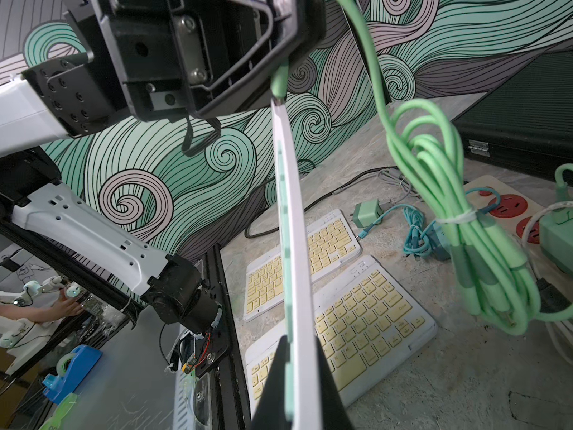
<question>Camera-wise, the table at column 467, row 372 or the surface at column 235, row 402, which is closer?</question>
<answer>table at column 467, row 372</answer>
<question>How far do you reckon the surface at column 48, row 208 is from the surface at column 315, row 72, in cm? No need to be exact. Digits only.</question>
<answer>69</answer>
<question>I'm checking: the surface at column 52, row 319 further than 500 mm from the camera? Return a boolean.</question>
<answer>True</answer>
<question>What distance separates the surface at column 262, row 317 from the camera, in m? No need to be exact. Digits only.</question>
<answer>0.42</answer>
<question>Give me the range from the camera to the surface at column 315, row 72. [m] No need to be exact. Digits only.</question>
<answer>0.73</answer>
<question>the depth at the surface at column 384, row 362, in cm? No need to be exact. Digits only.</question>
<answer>26</answer>
